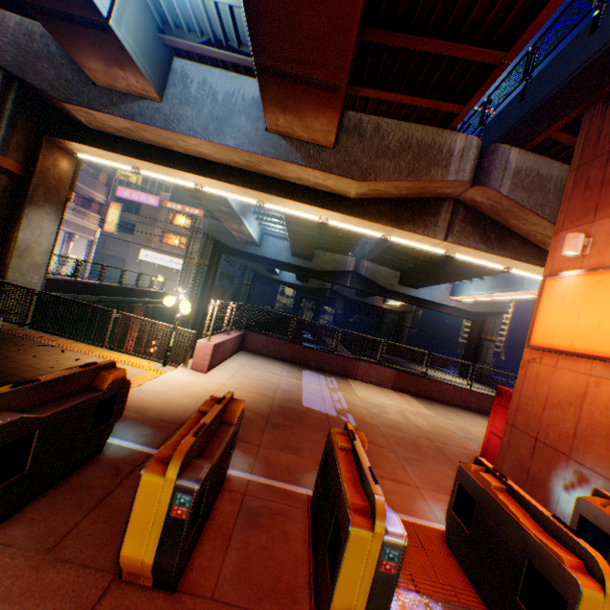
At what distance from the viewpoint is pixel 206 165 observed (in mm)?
10757

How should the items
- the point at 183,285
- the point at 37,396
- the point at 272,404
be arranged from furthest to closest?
the point at 183,285
the point at 272,404
the point at 37,396

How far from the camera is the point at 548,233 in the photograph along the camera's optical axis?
32.5 ft

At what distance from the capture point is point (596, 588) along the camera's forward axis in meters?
2.52

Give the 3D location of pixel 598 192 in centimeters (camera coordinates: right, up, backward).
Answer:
(594, 228, -623)

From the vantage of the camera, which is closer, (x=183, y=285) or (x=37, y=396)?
(x=37, y=396)

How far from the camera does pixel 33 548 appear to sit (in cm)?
269

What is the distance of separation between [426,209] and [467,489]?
9105 mm

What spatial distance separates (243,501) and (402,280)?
28.5 m

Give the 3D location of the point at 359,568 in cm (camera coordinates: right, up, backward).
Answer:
(44, -212, -248)

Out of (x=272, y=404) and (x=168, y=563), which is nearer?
(x=168, y=563)

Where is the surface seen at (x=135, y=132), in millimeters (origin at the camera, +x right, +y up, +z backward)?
(-5523, 5646, -10009)

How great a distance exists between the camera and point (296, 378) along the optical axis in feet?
38.9

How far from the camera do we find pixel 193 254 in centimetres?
4336

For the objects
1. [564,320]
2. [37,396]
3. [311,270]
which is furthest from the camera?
[311,270]

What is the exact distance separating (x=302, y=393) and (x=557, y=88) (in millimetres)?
11400

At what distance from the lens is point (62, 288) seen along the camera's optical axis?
16.9 meters

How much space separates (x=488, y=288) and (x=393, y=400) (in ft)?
57.5

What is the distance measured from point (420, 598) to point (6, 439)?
4279 mm

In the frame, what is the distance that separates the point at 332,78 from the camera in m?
6.69

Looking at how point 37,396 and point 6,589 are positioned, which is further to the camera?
point 37,396

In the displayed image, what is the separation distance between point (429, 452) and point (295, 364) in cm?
788

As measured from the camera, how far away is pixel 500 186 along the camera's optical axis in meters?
9.40
